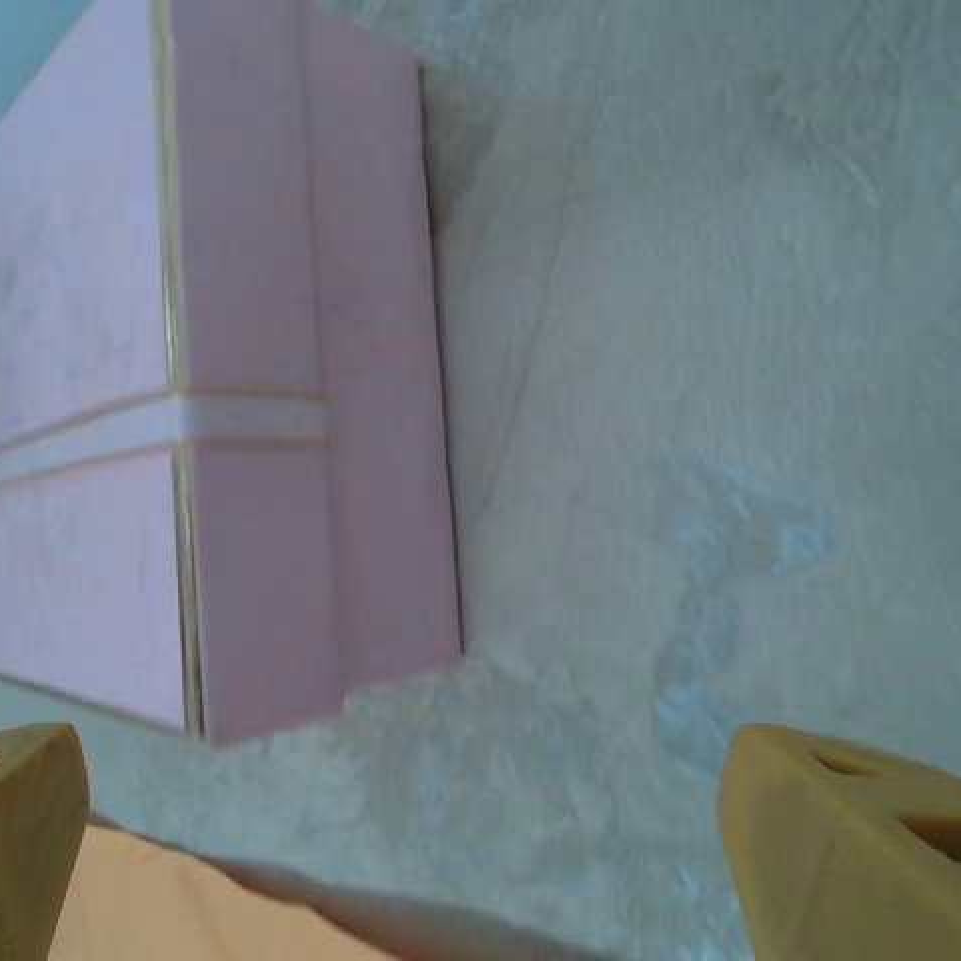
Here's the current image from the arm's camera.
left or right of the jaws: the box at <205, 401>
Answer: left
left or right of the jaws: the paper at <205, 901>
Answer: left
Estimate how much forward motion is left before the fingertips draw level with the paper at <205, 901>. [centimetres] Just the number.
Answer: 10.5
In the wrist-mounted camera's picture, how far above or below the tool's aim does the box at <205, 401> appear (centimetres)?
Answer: up 2.2
